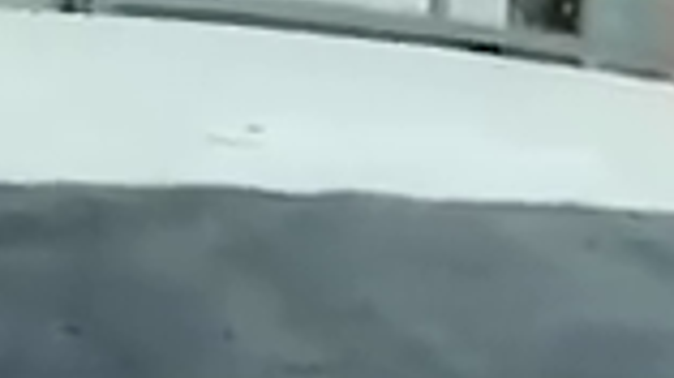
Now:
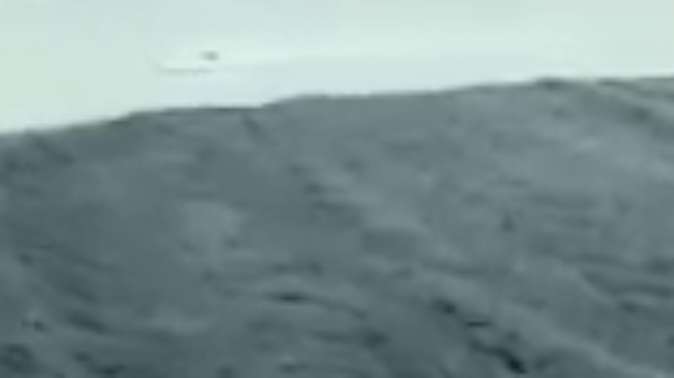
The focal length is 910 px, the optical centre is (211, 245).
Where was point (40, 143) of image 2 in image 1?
[96, 202]
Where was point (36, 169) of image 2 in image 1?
[92, 229]
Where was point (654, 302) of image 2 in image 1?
out of view
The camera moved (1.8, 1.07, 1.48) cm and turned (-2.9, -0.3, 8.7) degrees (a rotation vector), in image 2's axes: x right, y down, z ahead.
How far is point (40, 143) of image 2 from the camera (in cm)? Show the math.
Match in image 1: (96, 202)
Lens distortion: small
Corrected for the turn = (96, 202) rotated by (2.9, 0.3, -8.7) degrees = (92, 174)
Parallax in x = 92 - 40 = 52 px
Pixels from centre = 92 - 211 = -119 px
Depth = (focal length * move right - pixels from centre * move ahead) / parallax = (910 * 1.8 - (-119) * 1.48) / 52 = (1638 - (-176.12)) / 52 = 1814.12 / 52 = 34.9 cm
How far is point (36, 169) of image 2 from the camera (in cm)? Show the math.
Match in image 1: (92, 229)
Lens distortion: small
Corrected for the turn = (92, 229) rotated by (2.9, 0.3, -8.7) degrees = (92, 201)
Parallax in x = 92 - 36 = 56 px
Pixels from centre = 92 - 211 = -119 px
Depth = (focal length * move right - pixels from centre * move ahead) / parallax = (910 * 1.8 - (-119) * 1.48) / 56 = (1638 - (-176.12)) / 56 = 1814.12 / 56 = 32.4 cm
